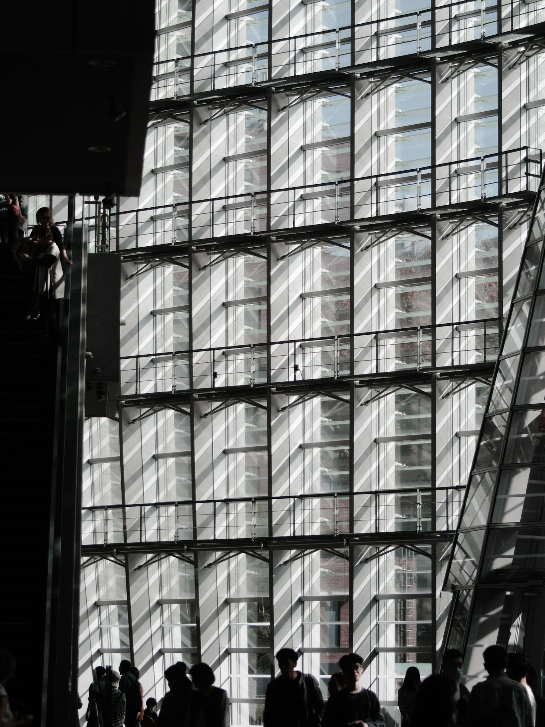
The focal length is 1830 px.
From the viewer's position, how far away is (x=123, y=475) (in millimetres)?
41595

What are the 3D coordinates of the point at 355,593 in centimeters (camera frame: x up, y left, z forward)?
(-471, -170, 3725)

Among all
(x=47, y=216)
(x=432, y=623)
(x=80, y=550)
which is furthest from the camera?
(x=432, y=623)

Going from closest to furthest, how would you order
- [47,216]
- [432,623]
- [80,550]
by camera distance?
[80,550]
[47,216]
[432,623]

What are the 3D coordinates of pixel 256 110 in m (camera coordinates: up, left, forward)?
(5.63, 0.36, 41.20)

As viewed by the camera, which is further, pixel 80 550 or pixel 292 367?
pixel 292 367

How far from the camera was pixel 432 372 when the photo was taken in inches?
1441

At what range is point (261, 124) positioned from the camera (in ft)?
135

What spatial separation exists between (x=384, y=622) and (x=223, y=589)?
4482 millimetres

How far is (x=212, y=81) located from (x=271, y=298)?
5.53 m

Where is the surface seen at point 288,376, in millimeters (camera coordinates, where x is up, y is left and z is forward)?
(-276, -352, 39189)

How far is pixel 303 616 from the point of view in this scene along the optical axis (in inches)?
1508

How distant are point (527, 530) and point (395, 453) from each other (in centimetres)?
1007

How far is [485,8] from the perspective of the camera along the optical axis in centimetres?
3738

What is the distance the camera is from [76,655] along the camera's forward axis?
14231mm

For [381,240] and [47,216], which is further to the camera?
[381,240]

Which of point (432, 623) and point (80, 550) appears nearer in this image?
point (80, 550)

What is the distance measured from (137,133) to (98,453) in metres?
30.2

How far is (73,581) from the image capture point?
15304 mm

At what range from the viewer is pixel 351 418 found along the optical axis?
38002 mm

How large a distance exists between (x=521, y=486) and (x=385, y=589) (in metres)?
9.69

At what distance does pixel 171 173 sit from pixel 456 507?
1123cm

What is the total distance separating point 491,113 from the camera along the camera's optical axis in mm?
37087
